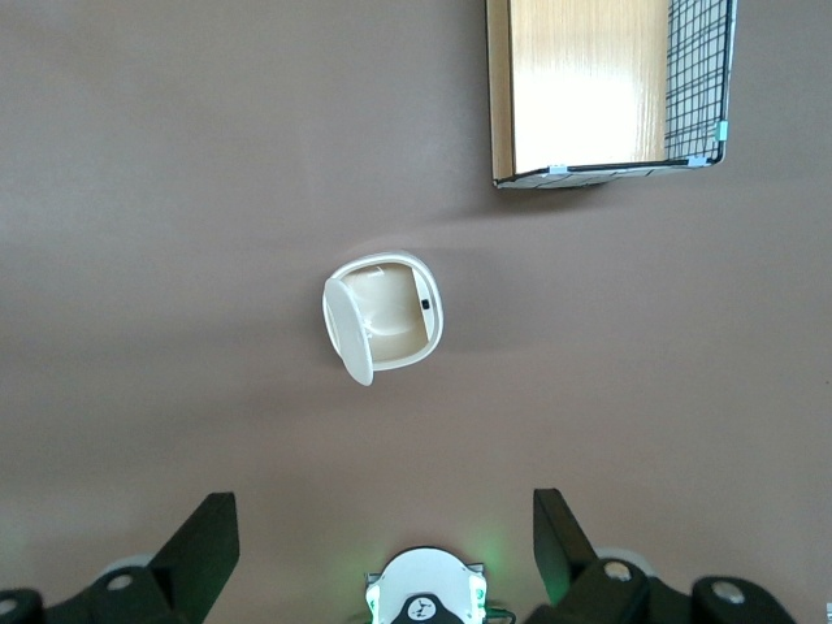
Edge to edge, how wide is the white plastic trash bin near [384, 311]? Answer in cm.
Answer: 13.8 cm
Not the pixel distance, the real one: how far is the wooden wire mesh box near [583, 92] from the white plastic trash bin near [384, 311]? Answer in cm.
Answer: 31.9 cm
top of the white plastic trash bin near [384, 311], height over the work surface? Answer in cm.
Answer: 16.5 cm
